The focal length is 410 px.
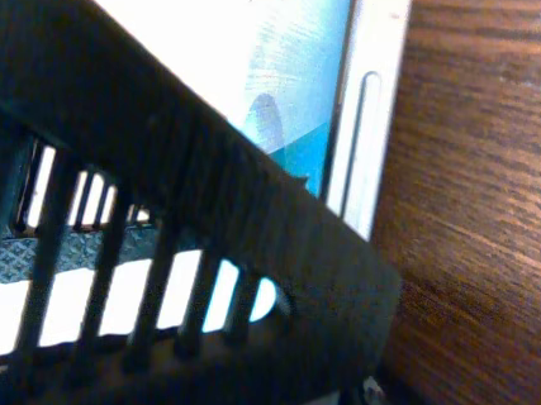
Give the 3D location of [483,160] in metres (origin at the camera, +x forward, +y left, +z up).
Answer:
(0.077, -0.039, 0.008)

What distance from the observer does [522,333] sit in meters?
0.074

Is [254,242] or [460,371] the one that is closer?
[254,242]

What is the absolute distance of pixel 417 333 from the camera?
0.088 metres

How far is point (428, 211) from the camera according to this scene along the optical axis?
0.085 m

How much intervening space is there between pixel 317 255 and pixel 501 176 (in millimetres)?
50

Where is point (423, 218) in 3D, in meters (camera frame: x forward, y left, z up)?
(0.085, -0.031, -0.003)

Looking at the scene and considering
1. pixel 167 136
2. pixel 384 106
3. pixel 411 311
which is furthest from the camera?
pixel 411 311

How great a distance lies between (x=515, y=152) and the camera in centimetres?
7.3

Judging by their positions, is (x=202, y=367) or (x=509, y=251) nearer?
(x=202, y=367)

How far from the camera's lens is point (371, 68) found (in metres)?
0.067

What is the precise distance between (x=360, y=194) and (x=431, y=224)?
0.025 m

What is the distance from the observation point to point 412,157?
3.40 inches

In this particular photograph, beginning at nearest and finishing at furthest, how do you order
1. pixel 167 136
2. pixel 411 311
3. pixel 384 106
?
pixel 167 136
pixel 384 106
pixel 411 311

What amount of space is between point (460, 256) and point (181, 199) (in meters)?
0.065

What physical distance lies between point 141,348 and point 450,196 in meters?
0.066

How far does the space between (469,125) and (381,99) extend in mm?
22

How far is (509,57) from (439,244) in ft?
0.119

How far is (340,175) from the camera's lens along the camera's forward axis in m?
0.067

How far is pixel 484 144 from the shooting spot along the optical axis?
77 mm

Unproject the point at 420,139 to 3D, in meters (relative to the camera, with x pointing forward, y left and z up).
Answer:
(0.085, -0.030, 0.013)

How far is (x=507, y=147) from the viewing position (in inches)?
2.93
